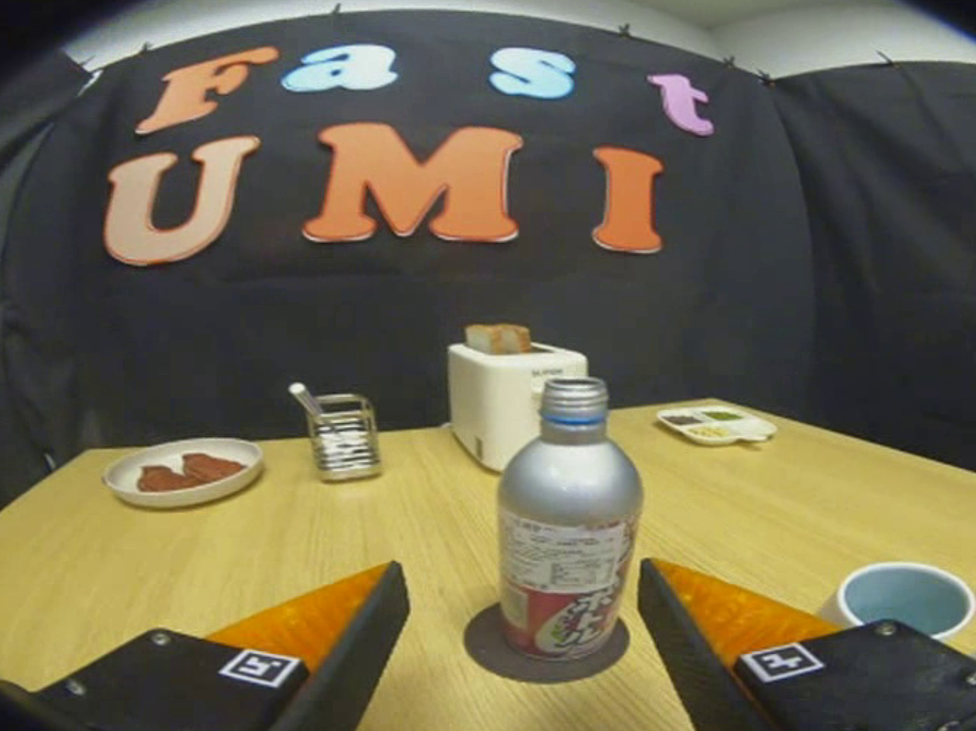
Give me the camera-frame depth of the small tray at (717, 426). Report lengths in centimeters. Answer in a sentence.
The z-distance from the camera to the small tray at (717, 426) is 62.3cm.
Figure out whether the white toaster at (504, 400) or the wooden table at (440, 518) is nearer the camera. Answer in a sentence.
Between the wooden table at (440, 518) and the white toaster at (504, 400), the one closer to the camera is the wooden table.
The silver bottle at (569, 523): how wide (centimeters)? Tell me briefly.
The estimated width of the silver bottle at (569, 523) is 6.1cm.
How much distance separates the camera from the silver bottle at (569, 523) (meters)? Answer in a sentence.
The distance between the lens and the silver bottle at (569, 523) is 0.190m.
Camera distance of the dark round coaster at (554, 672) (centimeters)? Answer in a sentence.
The distance between the lens and the dark round coaster at (554, 672) is 22.0cm.
